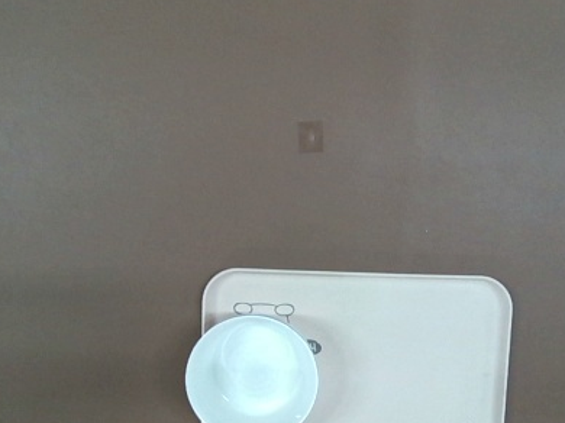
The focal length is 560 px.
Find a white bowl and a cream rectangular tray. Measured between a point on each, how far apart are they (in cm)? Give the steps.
White bowl: pixel (251, 370), depth ~ 54.5 cm
Cream rectangular tray: pixel (412, 348), depth ~ 56.5 cm
Gap across the image ~ 16.0 cm
Depth gap = 56.5 - 54.5 = 2.0 cm
Total distance = sqrt(gap across the image**2 + depth gap**2) = sqrt(16.0**2 + 2.0**2) = 16.1 cm
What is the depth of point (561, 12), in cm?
53.8
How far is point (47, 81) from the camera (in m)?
0.528
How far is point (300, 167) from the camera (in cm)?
54.5
